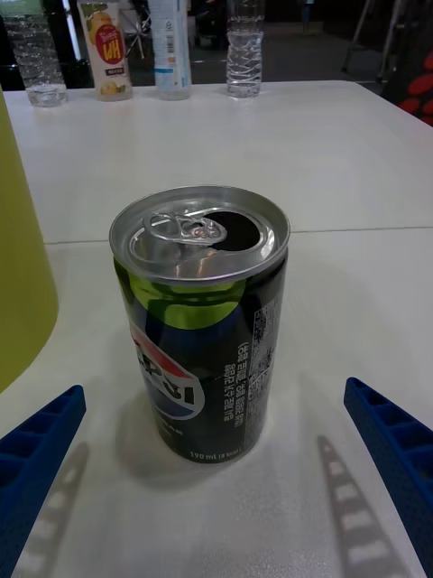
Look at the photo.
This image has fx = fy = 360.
(1) Given point x=408, y=64 and point x=243, y=528, return the one farther from the camera. Reply in plain English.
Solution: Given point x=408, y=64 and point x=243, y=528, the farther one from the lens is point x=408, y=64.
(2) Tell me how far into the scene point x=198, y=73 sits, measured from the camera. Reply in plain English.
Solution: The depth at point x=198, y=73 is 345 cm.
(3) As seen in the photo, which lies farther from the camera: point x=46, y=142 or point x=27, y=334? Reply in plain English.
Solution: Between point x=46, y=142 and point x=27, y=334, the more distant from the lens is point x=46, y=142.
(4) Work out how far point x=284, y=425 is from point x=27, y=334. Reply in plain English.
Solution: distance from point x=284, y=425 to point x=27, y=334 is roughly 14 cm
(5) Does the gap between the lens and point x=284, y=425 exceed 25 cm? Yes or no?
Solution: no
(6) Camera distance of point x=127, y=425? Reply in plain English.
Solution: Along the camera's viewing axis, point x=127, y=425 is 17 cm out.
